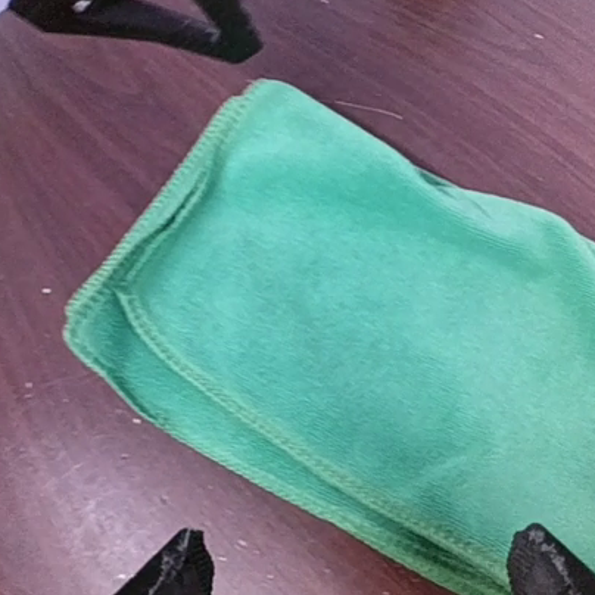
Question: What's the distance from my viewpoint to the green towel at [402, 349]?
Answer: Judging by eye, the green towel at [402, 349] is 18.7 centimetres from the camera.

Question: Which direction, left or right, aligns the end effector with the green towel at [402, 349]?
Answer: In the photo, the green towel at [402, 349] is found to the right of the gripper.

